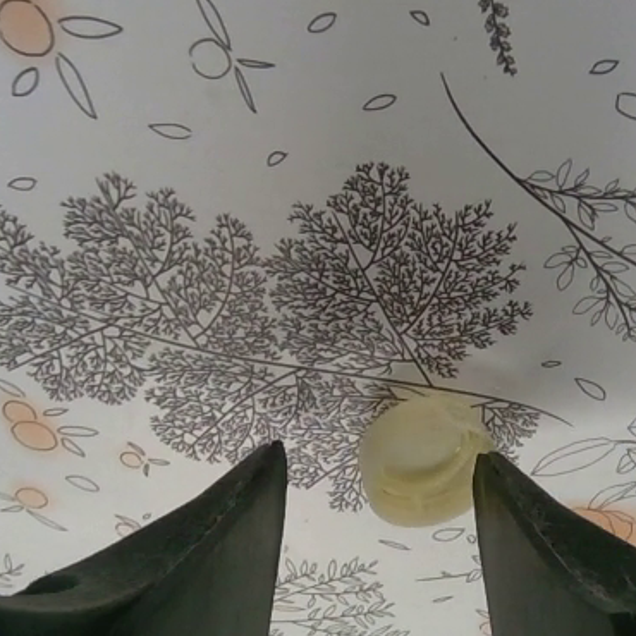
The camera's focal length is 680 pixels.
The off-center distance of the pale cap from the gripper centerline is 1 cm to the right.
